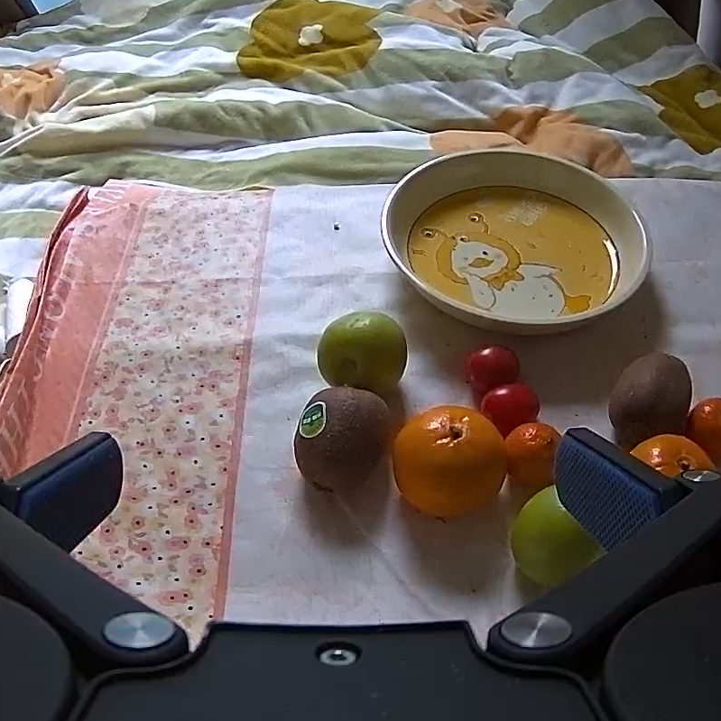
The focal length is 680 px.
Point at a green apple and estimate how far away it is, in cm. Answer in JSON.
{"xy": [360, 348], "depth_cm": 39.1}
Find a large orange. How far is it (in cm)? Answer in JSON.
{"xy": [450, 462], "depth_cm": 32.9}
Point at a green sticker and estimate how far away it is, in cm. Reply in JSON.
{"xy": [315, 413], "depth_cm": 36.5}
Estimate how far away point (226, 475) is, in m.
0.380
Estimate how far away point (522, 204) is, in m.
0.536
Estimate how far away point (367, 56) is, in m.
1.054
